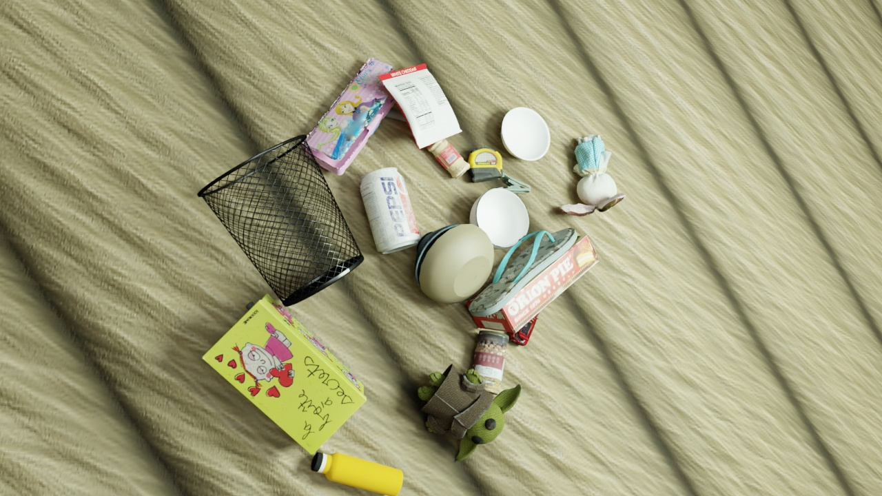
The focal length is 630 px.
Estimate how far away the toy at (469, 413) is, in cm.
106.0
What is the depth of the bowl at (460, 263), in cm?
109.2
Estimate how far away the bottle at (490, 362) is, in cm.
112.6
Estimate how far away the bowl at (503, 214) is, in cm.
118.4
